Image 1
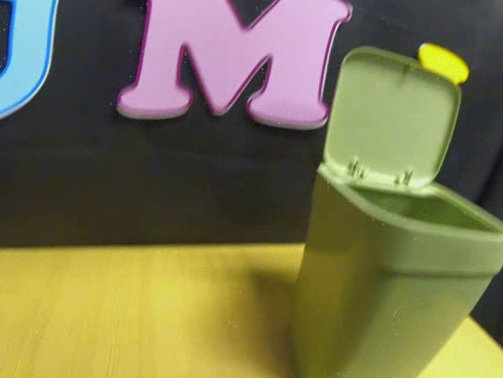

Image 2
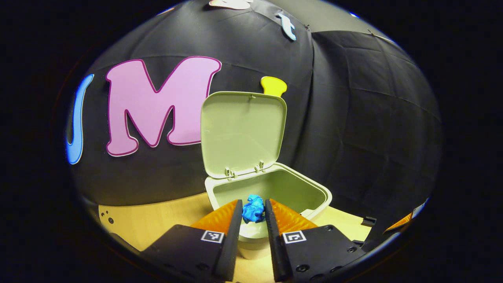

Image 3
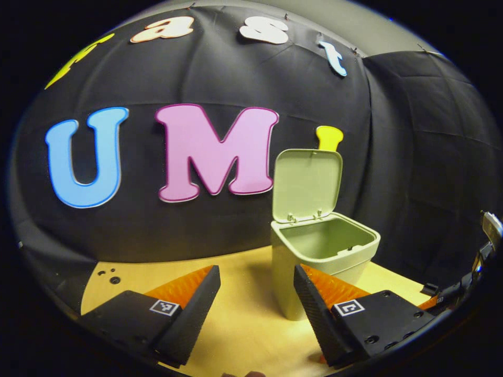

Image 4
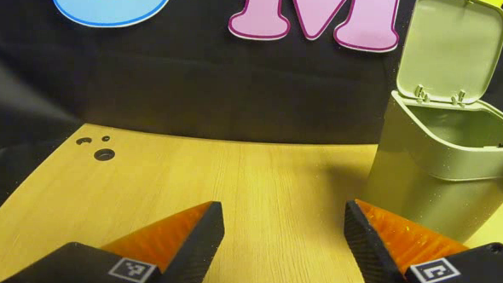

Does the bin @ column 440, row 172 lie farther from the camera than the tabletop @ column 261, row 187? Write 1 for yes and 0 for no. 0
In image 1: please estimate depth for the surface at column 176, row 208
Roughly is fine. 58 centimetres.
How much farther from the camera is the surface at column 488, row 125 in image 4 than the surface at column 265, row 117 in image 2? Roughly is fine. 6 centimetres.
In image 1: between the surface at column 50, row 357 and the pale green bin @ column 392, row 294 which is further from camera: The surface at column 50, row 357.
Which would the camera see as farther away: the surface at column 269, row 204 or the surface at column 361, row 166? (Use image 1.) The surface at column 269, row 204.
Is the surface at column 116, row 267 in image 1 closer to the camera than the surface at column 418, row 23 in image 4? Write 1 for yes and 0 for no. 0
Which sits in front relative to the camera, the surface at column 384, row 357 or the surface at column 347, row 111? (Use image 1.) The surface at column 384, row 357.
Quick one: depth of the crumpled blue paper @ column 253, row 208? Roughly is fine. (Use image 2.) 12 centimetres.
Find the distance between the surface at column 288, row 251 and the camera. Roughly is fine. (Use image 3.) 28 centimetres.
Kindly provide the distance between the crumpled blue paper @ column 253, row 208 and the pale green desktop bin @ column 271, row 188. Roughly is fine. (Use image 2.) 24 centimetres.
